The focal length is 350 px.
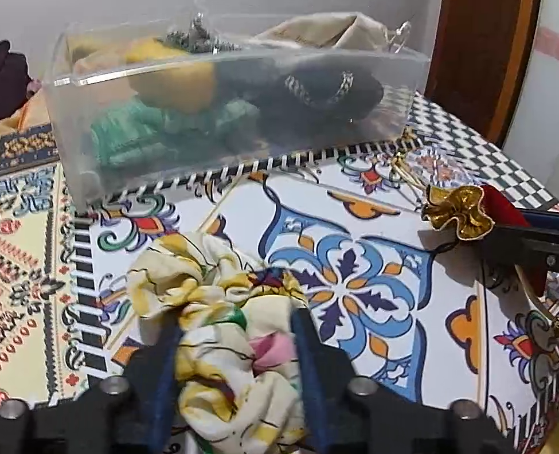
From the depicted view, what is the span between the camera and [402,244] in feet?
0.591

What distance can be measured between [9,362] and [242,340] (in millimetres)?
99

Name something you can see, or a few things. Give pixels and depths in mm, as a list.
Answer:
- bin (234, 112): 188 mm
- scrunchie (228, 353): 96 mm
- bedcover (354, 273): 162 mm

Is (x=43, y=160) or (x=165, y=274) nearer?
(x=165, y=274)

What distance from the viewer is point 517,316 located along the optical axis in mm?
148

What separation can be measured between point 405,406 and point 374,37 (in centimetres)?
22.7

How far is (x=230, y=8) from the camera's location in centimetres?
142.3

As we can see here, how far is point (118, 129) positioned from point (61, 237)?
0.064 metres

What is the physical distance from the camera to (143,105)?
157 mm

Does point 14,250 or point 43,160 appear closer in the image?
point 14,250

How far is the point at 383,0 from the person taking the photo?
5.701ft

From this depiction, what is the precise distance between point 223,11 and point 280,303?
1.680 metres

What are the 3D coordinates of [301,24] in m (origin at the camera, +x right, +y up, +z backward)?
(0.021, 0.154, -0.239)

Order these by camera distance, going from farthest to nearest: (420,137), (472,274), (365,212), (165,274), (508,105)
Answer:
1. (508,105)
2. (420,137)
3. (365,212)
4. (472,274)
5. (165,274)

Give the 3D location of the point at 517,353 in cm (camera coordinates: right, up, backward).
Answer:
(11.5, -5.8, -13.2)

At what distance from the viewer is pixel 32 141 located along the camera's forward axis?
23.1 centimetres

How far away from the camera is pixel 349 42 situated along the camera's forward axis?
21.2 centimetres

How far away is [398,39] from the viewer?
0.231 metres
